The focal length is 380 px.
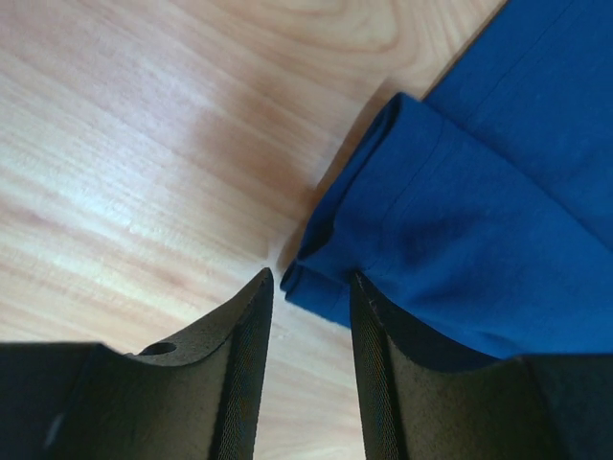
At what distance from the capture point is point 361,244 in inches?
6.06

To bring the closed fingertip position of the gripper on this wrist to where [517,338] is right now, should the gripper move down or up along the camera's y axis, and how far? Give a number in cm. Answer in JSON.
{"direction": "down", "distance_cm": 3.2}

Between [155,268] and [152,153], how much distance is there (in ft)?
0.155

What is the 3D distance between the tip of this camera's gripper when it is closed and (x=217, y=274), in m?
0.040

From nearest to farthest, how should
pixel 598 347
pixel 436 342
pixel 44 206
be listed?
pixel 436 342, pixel 44 206, pixel 598 347

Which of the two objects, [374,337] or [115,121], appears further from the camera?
[115,121]

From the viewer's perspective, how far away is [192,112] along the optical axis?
0.431 feet

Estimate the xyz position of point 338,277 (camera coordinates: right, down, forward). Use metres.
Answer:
(0.011, 0.019, 0.159)

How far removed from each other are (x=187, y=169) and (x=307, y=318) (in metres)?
0.086

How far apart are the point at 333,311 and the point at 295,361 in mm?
38

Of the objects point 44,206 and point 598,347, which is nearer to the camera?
point 44,206

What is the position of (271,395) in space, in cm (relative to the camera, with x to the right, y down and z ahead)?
(-2.1, 8.3, 19.1)

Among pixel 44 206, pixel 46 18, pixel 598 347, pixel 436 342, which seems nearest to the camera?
pixel 436 342

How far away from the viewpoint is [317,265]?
155 mm

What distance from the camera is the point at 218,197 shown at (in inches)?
5.72

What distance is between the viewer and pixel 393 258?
0.519ft

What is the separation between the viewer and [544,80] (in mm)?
149

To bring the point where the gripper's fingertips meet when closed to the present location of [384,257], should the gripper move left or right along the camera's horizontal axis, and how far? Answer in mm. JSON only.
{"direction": "right", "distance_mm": 31}

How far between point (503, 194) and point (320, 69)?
93mm

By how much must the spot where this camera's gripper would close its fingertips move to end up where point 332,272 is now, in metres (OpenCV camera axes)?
(0.009, -0.004, 0.008)

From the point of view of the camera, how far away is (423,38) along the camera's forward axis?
135 millimetres

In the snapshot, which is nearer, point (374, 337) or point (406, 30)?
point (374, 337)

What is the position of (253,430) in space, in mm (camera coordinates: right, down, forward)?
(-17, 57, 106)

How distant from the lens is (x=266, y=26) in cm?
12.5

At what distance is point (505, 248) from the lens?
169 mm

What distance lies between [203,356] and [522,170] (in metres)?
0.155

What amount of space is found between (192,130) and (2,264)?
3.52 inches
